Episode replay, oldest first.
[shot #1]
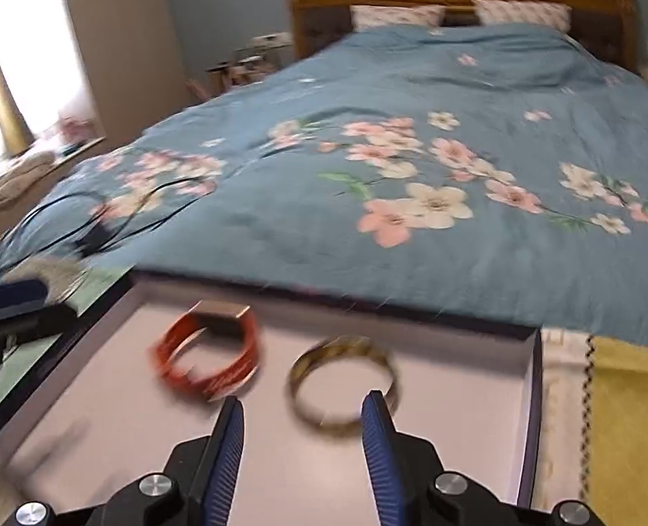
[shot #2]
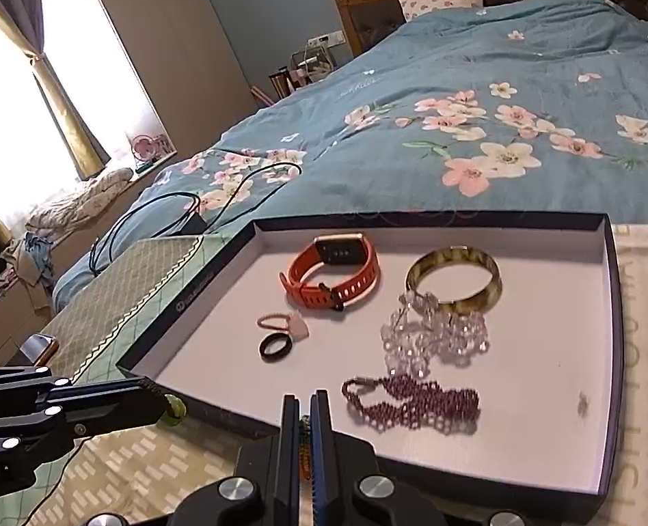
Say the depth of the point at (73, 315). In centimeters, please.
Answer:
43.9cm, roughly.
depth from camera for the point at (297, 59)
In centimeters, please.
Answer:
I'd estimate 251.9cm.
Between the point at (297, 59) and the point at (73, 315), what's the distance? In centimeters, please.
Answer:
My estimate is 250.7cm.
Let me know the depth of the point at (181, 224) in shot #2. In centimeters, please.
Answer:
Depth: 80.7cm.
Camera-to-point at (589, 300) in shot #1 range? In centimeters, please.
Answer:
Its depth is about 35.1cm.
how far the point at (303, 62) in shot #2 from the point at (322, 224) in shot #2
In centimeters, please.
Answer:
approx 244.8cm
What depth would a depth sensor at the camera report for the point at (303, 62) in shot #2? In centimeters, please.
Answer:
It's about 245.3cm away.
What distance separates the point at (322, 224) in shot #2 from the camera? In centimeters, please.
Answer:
Estimated at 34.9cm.
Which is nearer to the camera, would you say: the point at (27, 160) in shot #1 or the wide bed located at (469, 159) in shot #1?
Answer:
Looks like the wide bed located at (469, 159) in shot #1.
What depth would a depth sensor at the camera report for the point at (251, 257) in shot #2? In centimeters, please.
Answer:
Depth: 38.1cm.
